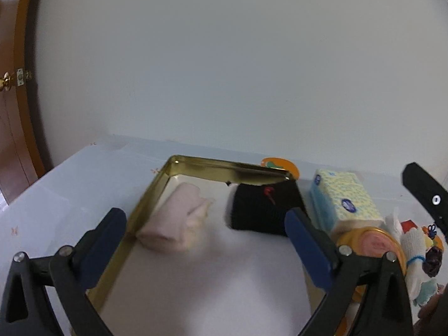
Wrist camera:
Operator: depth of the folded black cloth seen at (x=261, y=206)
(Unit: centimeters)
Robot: roughly 23.9 cm
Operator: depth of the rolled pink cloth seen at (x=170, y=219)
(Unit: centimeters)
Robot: roughly 20.9 cm
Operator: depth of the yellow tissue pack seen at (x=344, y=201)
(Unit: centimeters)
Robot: roughly 21.2 cm
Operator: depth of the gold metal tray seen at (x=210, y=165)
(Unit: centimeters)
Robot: roughly 30.8 cm
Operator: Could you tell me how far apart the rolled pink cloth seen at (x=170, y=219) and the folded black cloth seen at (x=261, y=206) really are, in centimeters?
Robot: roughly 11.8 cm
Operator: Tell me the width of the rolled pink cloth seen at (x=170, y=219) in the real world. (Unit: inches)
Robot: roughly 2.5 in
